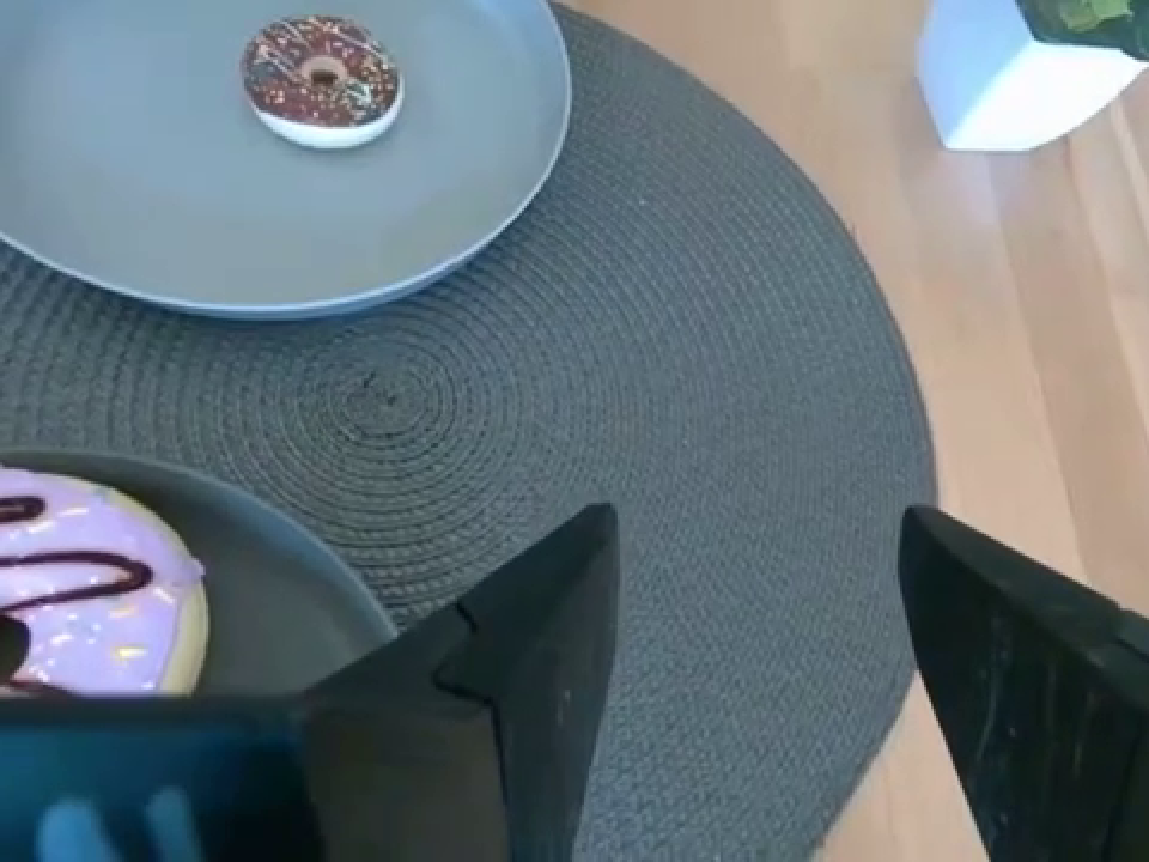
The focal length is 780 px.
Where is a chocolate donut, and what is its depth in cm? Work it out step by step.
Location: (319, 70)
Opposite edges: (245, 81), (400, 81)
Size in pixels = 400 - 245 = 155 px
Physical size ~ 4.7 cm
Depth = focal length * physical size / size in pixels = 780 * 4.7 / 155 = 23.7 cm
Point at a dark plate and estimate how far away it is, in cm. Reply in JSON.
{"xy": [298, 618], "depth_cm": 20.1}
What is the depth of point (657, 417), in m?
0.258
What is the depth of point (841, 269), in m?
0.304
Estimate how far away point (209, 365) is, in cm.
22.5
